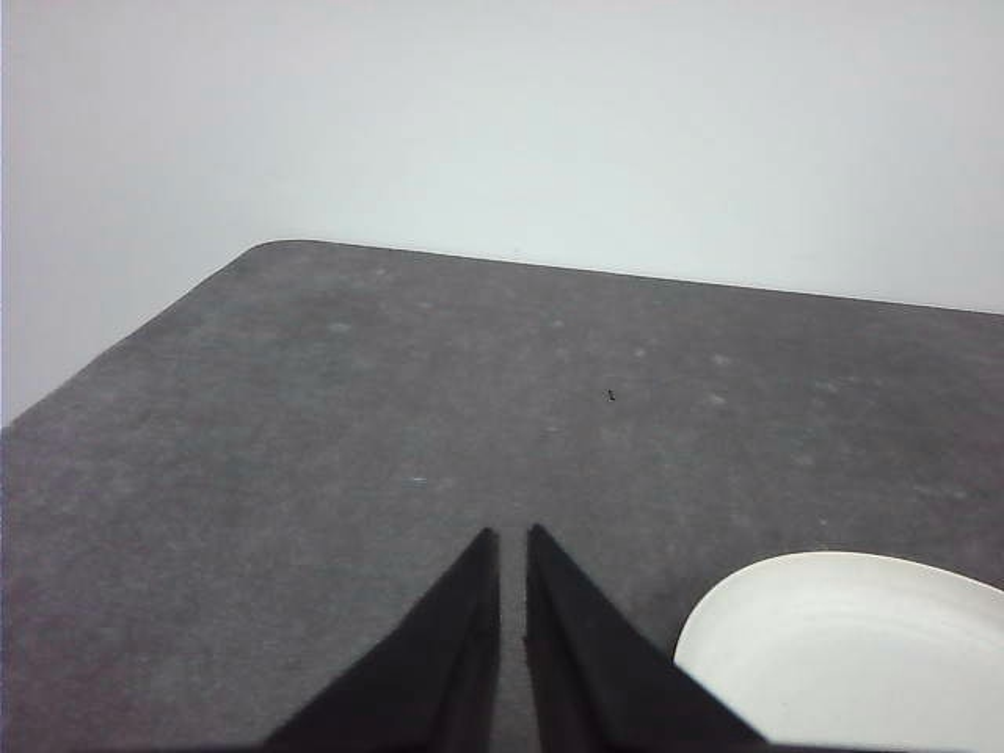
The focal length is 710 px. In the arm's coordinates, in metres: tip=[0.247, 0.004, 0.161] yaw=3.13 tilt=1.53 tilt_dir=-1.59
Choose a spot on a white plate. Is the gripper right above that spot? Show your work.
White plate: at (855, 651)
Spot straight below the gripper: below the picture
Error right in the picture: about 0.157 m
Error up in the picture: about 0.135 m
Picture right, in the arm's axes = (cos(yaw), sin(yaw)) = (cos(3.13), sin(3.13)) = (-1.000, 0.012)
Picture up, in the arm's axes = (-sin(yaw), cos(yaw)) = (-0.012, -1.000)
Move = error right * picture right + error up * picture up = 0.157 * (-1.000, 0.012) + 0.135 * (-0.012, -1.000) = (-0.159, -0.133) m
Goal = tip + move = (0.247, 0.004) + (-0.159, -0.133) = (0.088, -0.129) m
Distance to move = sqrt((-0.159)^2 + (-0.133)^2) = 0.207 m
Lined up (within 0.02 m)? 0.207 >= 0.02, so no
